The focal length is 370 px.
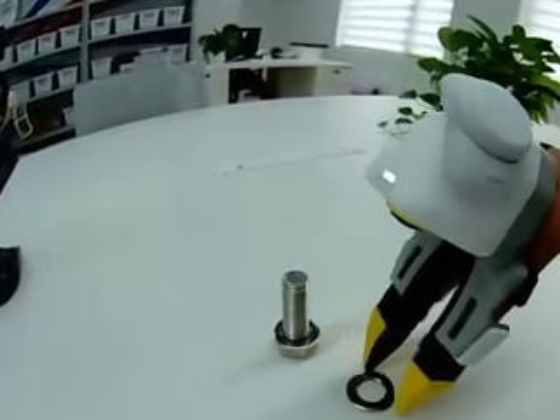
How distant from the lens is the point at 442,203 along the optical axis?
0.147m

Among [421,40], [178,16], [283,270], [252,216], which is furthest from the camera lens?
[178,16]

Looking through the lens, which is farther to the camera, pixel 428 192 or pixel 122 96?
pixel 122 96

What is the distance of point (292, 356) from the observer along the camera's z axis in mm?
269

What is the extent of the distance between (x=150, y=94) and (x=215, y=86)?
1.672 m

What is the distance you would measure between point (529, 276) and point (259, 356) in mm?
203

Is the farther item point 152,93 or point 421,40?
point 421,40

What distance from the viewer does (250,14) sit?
4.378 meters

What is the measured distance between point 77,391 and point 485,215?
30.5 cm

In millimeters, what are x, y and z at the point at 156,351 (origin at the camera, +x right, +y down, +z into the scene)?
(-107, 108, 278)

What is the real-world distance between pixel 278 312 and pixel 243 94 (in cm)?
337.8

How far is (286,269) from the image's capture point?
37.3 centimetres

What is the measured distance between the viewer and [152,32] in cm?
383.9

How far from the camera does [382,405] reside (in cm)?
22.2

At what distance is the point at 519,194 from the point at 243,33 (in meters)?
3.655

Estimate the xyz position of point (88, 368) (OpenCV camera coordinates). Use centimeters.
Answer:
(-16.9, 11.7, 26.1)

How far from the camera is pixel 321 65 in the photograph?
3021 mm

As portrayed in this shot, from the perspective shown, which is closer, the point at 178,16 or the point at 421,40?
the point at 421,40

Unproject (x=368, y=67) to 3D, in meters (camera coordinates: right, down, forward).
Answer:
(0.835, -1.541, 3.630)

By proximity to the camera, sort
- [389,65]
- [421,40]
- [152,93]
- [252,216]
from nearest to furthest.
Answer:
[252,216] < [152,93] < [421,40] < [389,65]

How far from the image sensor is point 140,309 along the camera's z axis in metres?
0.325

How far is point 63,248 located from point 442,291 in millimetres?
450

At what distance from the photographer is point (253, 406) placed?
0.228 metres
